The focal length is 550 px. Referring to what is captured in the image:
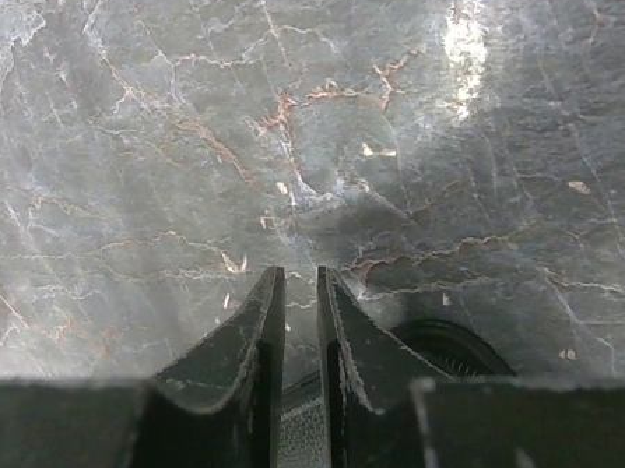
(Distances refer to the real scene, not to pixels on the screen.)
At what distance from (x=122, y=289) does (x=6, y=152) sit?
0.266 ft

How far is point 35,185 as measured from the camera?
23.6 cm

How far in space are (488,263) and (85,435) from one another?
4.32 inches

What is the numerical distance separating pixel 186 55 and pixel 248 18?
0.026 metres

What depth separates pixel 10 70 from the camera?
0.676 feet

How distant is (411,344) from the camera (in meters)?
0.147

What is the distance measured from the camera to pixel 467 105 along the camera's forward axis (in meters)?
0.113

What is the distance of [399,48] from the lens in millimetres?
116

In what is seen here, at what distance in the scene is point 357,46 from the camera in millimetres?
121

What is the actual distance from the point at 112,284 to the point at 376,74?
0.537 ft

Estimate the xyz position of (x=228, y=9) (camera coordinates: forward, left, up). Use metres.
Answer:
(0.135, 0.021, 0.057)

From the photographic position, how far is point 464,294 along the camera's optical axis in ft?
0.446

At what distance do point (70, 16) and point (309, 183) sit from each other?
9.9 centimetres

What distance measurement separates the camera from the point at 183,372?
82mm

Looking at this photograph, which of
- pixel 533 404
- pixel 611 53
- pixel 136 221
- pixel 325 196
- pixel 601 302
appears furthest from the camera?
pixel 136 221

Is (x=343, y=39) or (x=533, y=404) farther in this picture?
(x=343, y=39)

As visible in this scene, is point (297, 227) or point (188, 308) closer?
point (297, 227)

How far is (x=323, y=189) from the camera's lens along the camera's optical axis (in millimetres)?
146

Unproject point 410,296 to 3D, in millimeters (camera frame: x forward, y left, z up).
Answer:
(146, -26, -16)

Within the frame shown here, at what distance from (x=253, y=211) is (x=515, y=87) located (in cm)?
8.5

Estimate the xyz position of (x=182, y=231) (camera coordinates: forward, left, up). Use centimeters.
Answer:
(19.0, 4.5, 0.1)

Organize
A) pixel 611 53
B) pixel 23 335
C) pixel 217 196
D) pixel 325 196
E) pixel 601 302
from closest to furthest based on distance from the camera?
pixel 611 53, pixel 601 302, pixel 325 196, pixel 217 196, pixel 23 335

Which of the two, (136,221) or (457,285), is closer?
(457,285)
